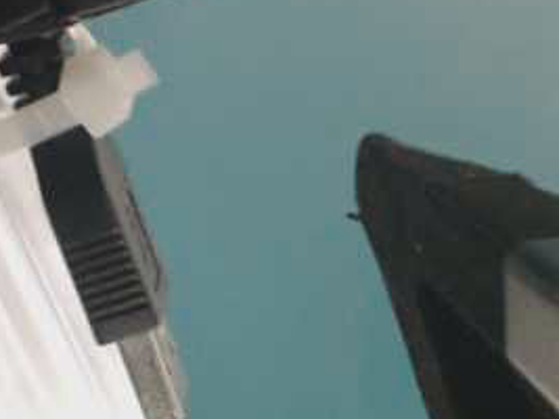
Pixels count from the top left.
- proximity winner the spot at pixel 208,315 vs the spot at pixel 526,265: The spot at pixel 526,265.
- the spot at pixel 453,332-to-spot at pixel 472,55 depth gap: 15.0 centimetres.
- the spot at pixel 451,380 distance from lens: 14.4 centimetres.
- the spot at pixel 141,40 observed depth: 23.7 centimetres.
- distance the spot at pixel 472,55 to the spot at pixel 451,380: 16.4 centimetres.
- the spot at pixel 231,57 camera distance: 25.2 centimetres.
